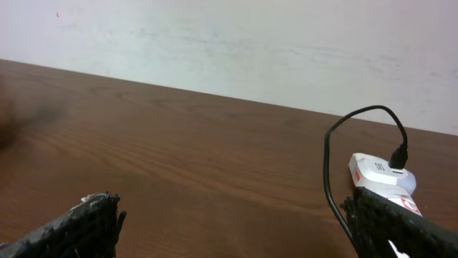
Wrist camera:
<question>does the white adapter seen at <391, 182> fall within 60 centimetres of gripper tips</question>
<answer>Yep</answer>
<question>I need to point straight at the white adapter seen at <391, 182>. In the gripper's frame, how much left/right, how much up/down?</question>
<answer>22.0 centimetres right / 12.3 centimetres down</answer>
